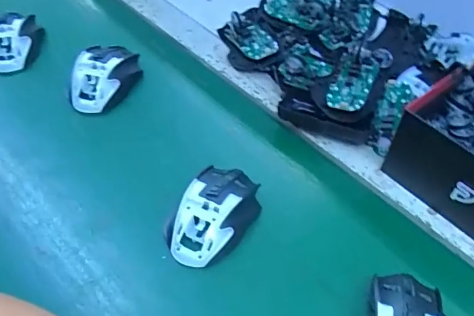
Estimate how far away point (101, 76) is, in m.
0.522
